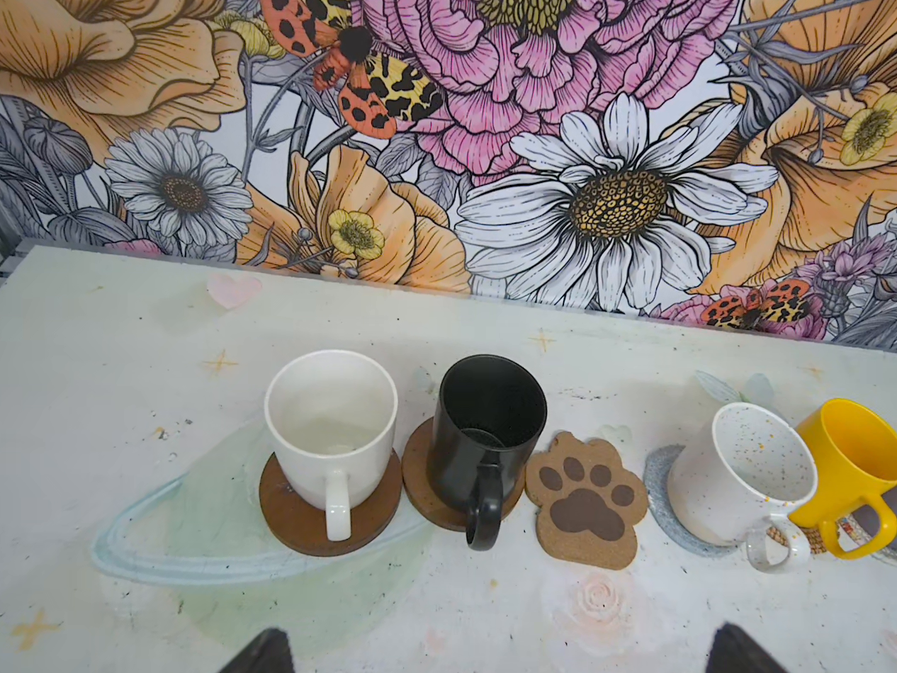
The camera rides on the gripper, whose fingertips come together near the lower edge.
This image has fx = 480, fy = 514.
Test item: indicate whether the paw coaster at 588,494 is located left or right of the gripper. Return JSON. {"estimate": "right"}
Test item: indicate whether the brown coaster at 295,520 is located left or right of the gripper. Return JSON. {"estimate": "left"}
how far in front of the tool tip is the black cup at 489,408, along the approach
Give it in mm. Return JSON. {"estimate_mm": 289}
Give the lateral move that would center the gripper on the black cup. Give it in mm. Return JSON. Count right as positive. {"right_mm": -7}
